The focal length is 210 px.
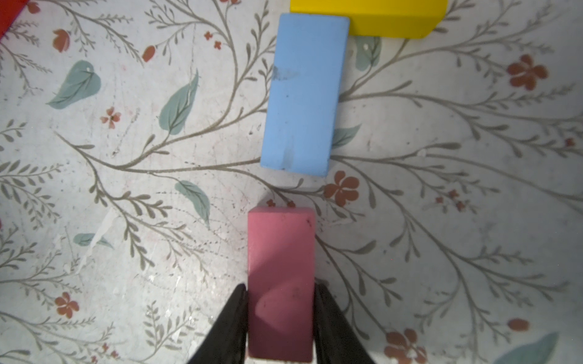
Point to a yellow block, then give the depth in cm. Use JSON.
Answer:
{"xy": [367, 16], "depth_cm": 8.3}

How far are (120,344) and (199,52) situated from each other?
0.153 meters

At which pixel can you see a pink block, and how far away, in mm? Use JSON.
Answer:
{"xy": [281, 283], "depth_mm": 87}

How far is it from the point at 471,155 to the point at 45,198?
0.725ft

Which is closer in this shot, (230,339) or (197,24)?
(230,339)

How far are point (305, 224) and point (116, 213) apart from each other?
103 mm

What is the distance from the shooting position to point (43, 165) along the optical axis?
0.360ft

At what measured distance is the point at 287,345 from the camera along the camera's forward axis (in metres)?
0.088

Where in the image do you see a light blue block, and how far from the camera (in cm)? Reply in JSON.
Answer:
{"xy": [305, 92], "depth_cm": 8.5}

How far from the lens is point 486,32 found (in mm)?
93

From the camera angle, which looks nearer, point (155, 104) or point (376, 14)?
point (376, 14)

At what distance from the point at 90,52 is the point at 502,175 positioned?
212 mm

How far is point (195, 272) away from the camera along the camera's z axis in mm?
107

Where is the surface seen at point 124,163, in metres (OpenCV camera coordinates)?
(-0.090, -0.009, 0.107)

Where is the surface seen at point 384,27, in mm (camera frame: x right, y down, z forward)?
(40, -61, 88)

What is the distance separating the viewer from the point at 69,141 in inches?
4.26

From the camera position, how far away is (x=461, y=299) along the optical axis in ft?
0.324

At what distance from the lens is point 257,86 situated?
0.329 ft

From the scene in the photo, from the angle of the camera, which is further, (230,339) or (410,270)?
(410,270)

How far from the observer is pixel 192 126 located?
10.3 centimetres
